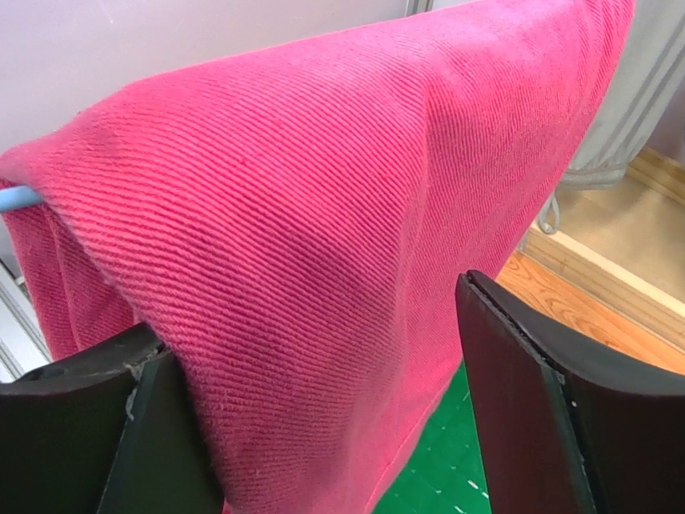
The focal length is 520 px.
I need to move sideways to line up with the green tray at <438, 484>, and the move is 0.072 m to the right.
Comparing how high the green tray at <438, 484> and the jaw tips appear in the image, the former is lower.
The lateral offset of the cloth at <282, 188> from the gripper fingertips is 0.014 m to the left.
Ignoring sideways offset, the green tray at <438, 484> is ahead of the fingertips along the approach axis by 0.031 m.
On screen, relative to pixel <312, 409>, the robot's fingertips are higher.
